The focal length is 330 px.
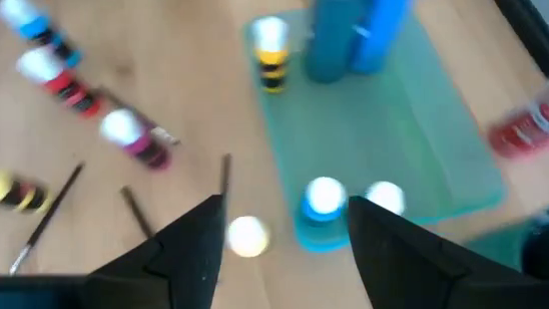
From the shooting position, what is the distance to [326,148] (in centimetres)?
37.4

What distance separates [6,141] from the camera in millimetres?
390

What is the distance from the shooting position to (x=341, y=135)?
14.89 inches

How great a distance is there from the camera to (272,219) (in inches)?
13.78

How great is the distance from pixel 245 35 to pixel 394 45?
19.0 cm

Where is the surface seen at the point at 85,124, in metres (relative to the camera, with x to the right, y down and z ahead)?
(-0.237, -0.037, 0.394)

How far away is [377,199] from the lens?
0.254m

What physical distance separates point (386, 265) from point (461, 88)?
1.248ft

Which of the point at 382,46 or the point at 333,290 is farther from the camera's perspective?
the point at 382,46

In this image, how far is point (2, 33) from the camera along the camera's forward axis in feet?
1.465

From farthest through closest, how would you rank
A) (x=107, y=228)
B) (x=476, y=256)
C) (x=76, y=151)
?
(x=76, y=151), (x=107, y=228), (x=476, y=256)

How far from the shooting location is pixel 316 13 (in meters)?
0.306

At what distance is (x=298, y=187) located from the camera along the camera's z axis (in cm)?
36.0

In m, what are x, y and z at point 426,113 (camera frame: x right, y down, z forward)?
(0.175, -0.047, 0.384)

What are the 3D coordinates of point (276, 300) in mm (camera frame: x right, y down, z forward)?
(1, 145, 323)

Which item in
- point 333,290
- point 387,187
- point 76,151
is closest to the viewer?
point 387,187

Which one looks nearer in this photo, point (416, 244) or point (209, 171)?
point (416, 244)

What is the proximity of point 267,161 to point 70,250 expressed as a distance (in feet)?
0.785

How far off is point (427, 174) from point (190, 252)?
0.345 meters

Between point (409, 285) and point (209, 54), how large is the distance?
400 millimetres

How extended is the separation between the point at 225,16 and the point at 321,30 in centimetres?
17.7

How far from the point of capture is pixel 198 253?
0.074 m

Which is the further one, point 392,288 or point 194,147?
point 194,147
